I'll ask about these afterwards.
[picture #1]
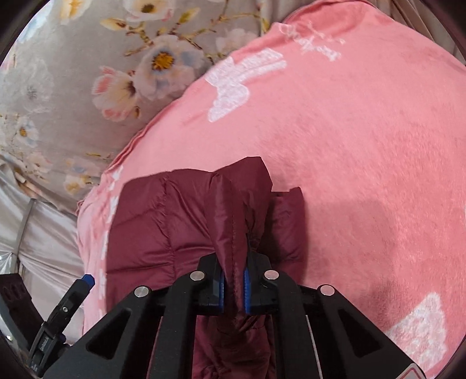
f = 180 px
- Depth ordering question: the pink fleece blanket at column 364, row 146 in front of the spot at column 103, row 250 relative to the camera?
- yes
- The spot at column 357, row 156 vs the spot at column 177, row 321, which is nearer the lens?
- the spot at column 177, row 321
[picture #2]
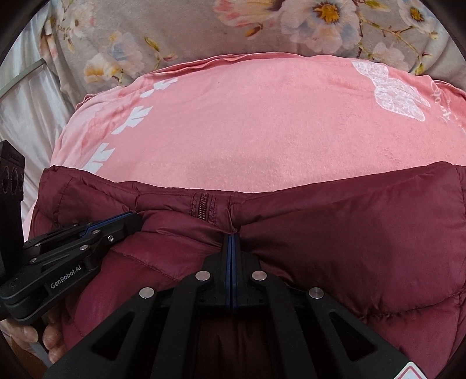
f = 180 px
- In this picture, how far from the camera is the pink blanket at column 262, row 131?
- 20.5cm
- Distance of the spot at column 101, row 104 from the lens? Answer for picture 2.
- 40.6cm
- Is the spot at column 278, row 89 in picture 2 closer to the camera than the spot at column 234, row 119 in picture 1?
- yes
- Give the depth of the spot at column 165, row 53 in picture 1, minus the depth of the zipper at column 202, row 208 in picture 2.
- 24.2cm
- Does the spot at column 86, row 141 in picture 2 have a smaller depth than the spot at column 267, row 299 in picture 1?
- no
